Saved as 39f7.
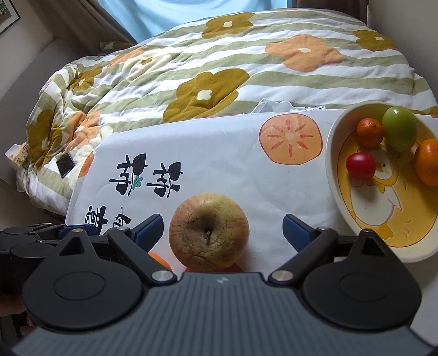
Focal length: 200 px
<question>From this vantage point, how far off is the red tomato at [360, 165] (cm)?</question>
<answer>17.7 centimetres</answer>
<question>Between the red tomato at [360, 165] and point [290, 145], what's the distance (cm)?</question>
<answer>9.2 centimetres</answer>
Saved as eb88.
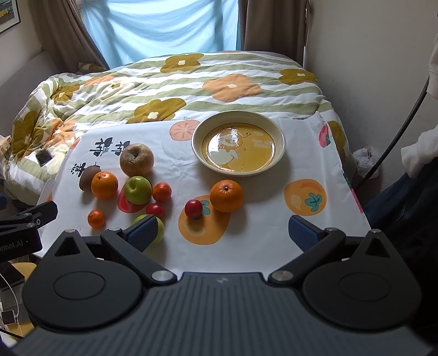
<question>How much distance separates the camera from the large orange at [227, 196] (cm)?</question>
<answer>33.2 centimetres</answer>
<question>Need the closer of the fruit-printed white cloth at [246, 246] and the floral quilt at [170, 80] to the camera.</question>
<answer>the fruit-printed white cloth</answer>
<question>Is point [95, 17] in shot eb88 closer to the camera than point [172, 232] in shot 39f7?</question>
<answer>nope</answer>
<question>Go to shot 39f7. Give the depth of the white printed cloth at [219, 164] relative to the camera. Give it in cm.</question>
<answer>25.5 centimetres</answer>
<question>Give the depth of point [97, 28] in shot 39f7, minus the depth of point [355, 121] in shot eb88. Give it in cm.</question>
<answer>18.1 centimetres</answer>
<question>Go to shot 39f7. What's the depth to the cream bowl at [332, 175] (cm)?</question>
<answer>17.4 centimetres</answer>
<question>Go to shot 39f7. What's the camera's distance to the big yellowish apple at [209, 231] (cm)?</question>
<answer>16.1 centimetres</answer>
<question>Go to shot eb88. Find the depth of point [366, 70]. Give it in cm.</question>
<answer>70.1 centimetres</answer>
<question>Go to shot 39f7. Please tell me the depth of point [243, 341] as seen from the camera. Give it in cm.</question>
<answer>3.3 centimetres</answer>
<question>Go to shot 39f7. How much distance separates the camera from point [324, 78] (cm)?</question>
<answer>53.4 centimetres</answer>
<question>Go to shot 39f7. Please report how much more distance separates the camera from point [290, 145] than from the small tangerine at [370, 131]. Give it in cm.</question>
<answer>5.6 centimetres</answer>
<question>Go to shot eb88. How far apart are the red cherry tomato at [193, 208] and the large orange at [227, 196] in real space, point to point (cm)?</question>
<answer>6.1 centimetres</answer>
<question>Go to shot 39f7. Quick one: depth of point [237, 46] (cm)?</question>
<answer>72.3 centimetres</answer>
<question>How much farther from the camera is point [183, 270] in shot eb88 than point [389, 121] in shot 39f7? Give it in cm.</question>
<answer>12.0 centimetres</answer>
